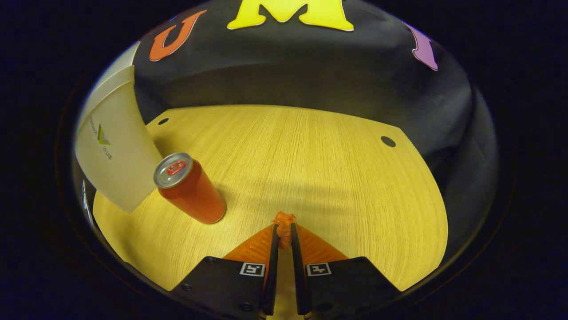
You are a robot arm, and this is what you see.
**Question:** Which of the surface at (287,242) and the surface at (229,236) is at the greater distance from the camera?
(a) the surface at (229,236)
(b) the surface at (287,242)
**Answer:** (a)

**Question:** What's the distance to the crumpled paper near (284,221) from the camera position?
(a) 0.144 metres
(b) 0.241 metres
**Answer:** (a)

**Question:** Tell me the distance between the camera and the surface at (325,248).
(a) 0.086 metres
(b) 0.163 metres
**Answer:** (a)

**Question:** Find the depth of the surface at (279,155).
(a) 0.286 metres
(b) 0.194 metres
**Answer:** (a)

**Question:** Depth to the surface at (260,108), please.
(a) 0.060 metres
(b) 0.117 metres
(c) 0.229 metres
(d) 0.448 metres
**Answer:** (d)

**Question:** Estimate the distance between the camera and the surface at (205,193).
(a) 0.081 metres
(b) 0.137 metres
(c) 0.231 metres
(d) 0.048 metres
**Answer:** (b)

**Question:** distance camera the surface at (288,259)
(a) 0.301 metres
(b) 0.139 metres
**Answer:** (b)

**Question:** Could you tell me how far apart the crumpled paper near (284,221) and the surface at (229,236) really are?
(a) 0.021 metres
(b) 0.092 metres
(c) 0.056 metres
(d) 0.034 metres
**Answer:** (b)

